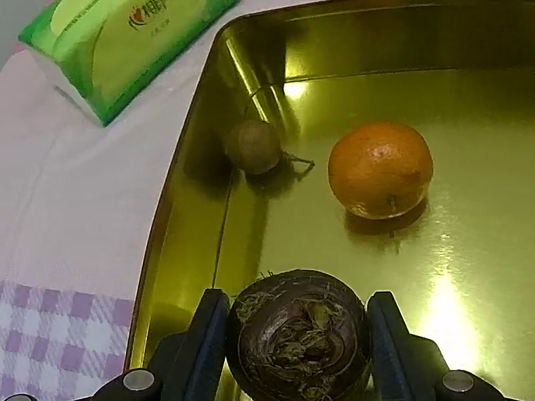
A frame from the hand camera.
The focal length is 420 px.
If the gripper traveled in a straight line from the camera to each object, which trip would be longer, the green tissue pack or the dark round fruit at (296, 328)?
Answer:
the green tissue pack
In standard image pixel coordinates, would the check x(the green tissue pack) > x(the dark round fruit at (296, 328)) pass?
Answer:
no
Using screen coordinates where y increases downward, is the dy needed to move a cursor from the green tissue pack to the orange at (379, 166) positive or negative?
Answer:
positive
If you rotated this photo by 180 degrees, would the dark round fruit at (296, 328) be the higher of the two, compared with the green tissue pack?
Answer:
yes
Suppose the picture is drawn on a screen starting at its top row. Which shows up first, the orange at (379, 166) or the dark round fruit at (296, 328)?
Answer:
the orange
If I push the green tissue pack from its right side, will it move away from the centre or toward the centre of the photo?
Answer:
away from the centre
